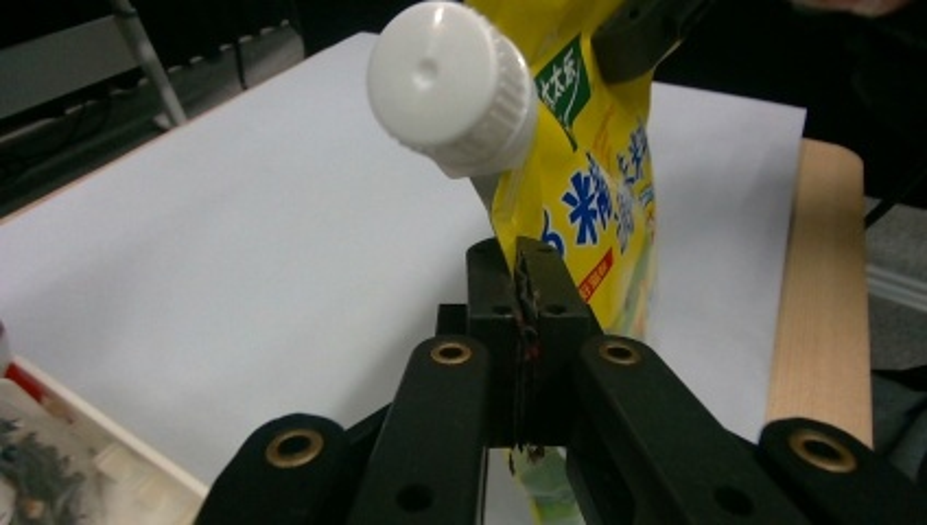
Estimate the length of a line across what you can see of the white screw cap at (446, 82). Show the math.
Real size ≈ 3.3 cm
Opposite edges: (378, 37), (531, 139)
Size in the image = sqrt((531 - 378)^2 + (139 - 37)^2) = 184 px
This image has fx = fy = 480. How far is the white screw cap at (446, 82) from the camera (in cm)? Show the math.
Depth = focal length * real size / size in the image = 480 * 3.3 / 184 = 8.6 cm
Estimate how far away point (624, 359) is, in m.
0.072
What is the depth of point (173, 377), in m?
0.247
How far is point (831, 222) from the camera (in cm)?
34.8
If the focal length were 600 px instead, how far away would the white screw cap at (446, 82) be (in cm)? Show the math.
Depth = focal length * real size / size in the image = 600 * 3.3 / 184 = 10.8 cm
